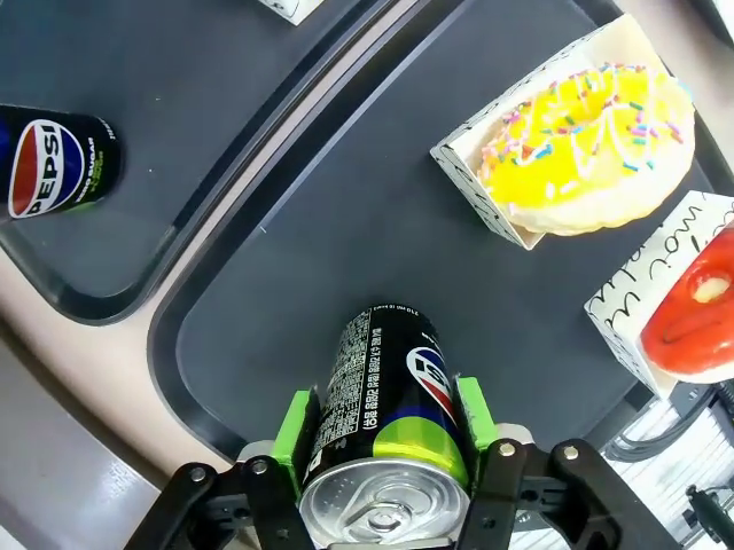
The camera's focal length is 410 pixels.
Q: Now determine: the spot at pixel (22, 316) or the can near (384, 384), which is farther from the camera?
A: the spot at pixel (22, 316)
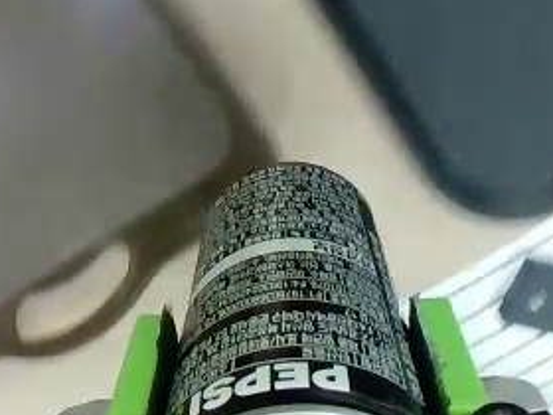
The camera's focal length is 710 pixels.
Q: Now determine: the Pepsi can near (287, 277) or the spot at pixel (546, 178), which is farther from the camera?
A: the spot at pixel (546, 178)
